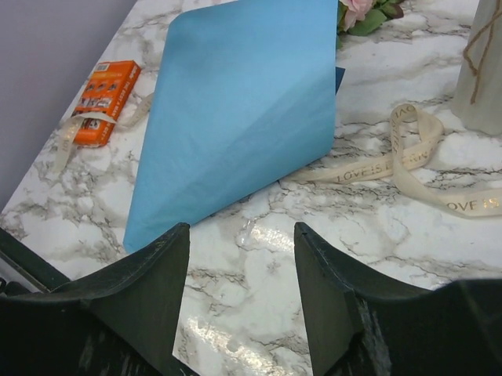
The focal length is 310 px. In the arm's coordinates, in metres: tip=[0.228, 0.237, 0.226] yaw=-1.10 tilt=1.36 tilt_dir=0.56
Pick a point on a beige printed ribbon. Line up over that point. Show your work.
Beige printed ribbon: at (483, 203)
Going straight down, the gripper lands at: (322, 291)
Offset right in the picture ≈ 0.166 m
Offset up in the picture ≈ 0.071 m
Picture right, in the arm's axes = (cos(yaw), sin(yaw)) = (cos(-1.10), sin(-1.10)) = (0.454, -0.891)
Picture up, in the arm's axes = (-sin(yaw), cos(yaw)) = (0.891, 0.454)
Move = offset right × picture right + offset up × picture up = 0.166 × (0.454, -0.891) + 0.071 × (0.891, 0.454) = (0.139, -0.116) m
Goal = tip + move = (0.228, 0.237) + (0.139, -0.116) = (0.367, 0.121) m
Distance to move = √(0.139² + (-0.116)²) = 0.181 m
Lined up before the move (within 0.02 m)? 0.181 ≥ 0.02, so no
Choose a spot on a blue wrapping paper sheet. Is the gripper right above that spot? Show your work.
Blue wrapping paper sheet: at (243, 111)
Going straight down, the gripper lands at: (322, 291)
Offset right in the picture ≈ -0.051 m
Offset up in the picture ≈ 0.183 m
Picture right, in the arm's axes = (cos(yaw), sin(yaw)) = (cos(-1.10), sin(-1.10)) = (0.454, -0.891)
Picture up, in the arm's axes = (-sin(yaw), cos(yaw)) = (0.891, 0.454)
Move = offset right × picture right + offset up × picture up = -0.051 × (0.454, -0.891) + 0.183 × (0.891, 0.454) = (0.140, 0.129) m
Goal = tip + move = (0.228, 0.237) + (0.140, 0.129) = (0.368, 0.366) m
Distance to move = √(0.140² + 0.129²) = 0.190 m
Lined up (within 0.02 m)? 0.190 ≥ 0.02, so no
